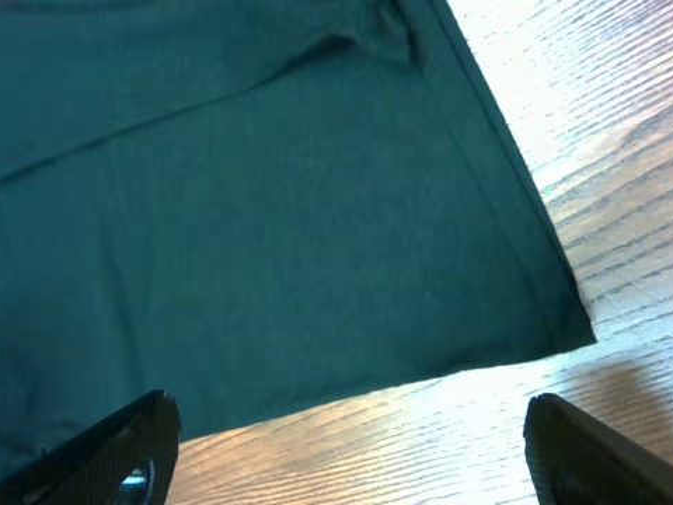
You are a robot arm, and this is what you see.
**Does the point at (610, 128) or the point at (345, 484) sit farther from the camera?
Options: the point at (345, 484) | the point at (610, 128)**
the point at (345, 484)

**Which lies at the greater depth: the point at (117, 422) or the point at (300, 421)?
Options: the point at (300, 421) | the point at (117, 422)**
the point at (300, 421)

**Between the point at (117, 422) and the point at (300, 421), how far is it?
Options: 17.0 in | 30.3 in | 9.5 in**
9.5 in

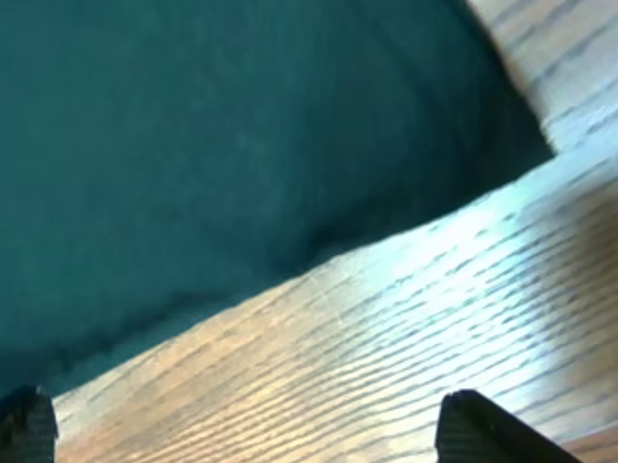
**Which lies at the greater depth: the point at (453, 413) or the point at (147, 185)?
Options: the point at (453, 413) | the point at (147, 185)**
the point at (147, 185)

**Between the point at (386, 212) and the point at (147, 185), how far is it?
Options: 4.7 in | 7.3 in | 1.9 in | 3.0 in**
3.0 in

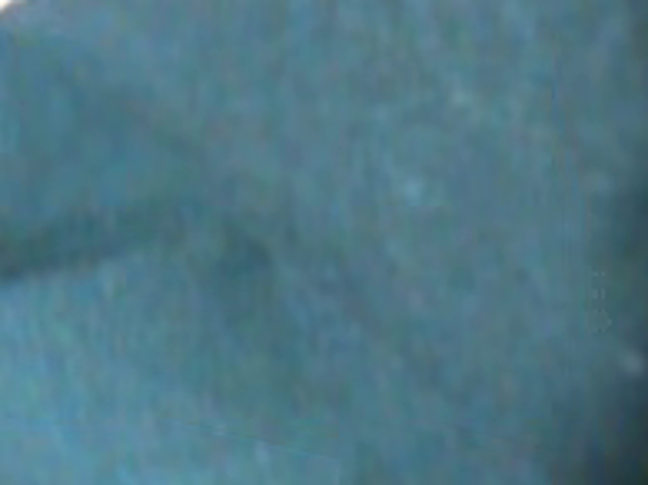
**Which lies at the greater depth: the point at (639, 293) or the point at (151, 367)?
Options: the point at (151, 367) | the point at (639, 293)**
the point at (151, 367)

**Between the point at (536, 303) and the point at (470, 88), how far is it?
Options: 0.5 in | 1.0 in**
1.0 in

